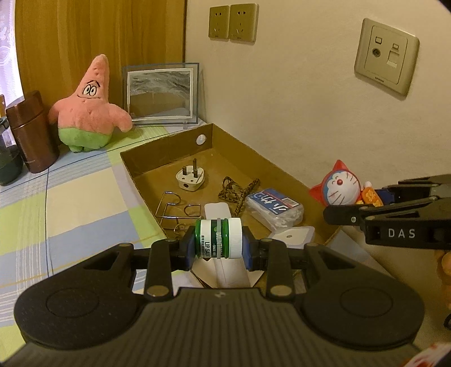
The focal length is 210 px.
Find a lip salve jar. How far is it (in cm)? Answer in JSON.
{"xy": [218, 237], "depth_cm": 13.2}
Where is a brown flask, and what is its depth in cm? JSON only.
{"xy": [44, 147], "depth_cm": 39.0}
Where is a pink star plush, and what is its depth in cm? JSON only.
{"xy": [86, 120], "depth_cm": 40.2}
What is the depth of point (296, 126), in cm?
35.2
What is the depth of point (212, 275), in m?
0.250
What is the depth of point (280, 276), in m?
0.069
